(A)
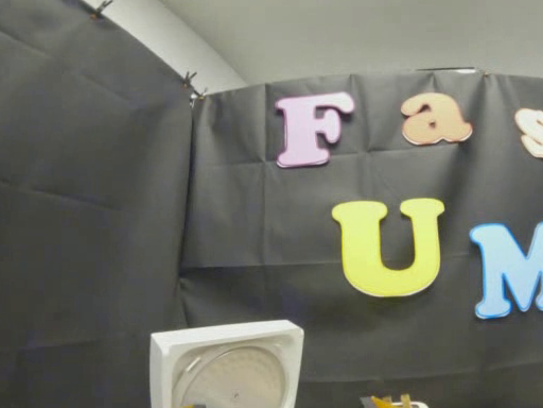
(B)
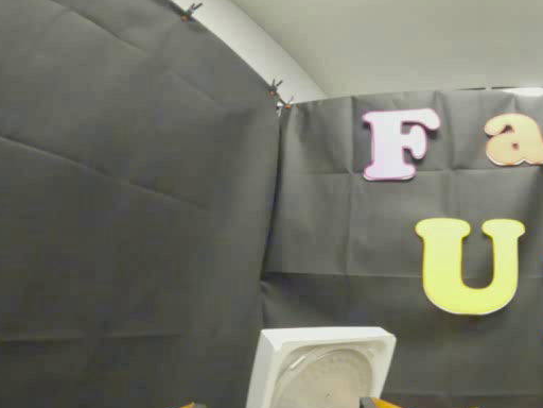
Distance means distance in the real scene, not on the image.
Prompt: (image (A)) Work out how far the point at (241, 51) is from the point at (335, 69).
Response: About 3.1 feet

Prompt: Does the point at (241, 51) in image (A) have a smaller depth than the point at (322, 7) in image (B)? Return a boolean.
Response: False

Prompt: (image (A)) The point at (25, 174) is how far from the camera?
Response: About 2.2 feet

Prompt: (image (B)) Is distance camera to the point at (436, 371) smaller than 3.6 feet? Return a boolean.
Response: True

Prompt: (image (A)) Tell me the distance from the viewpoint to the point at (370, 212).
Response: About 3.4 feet

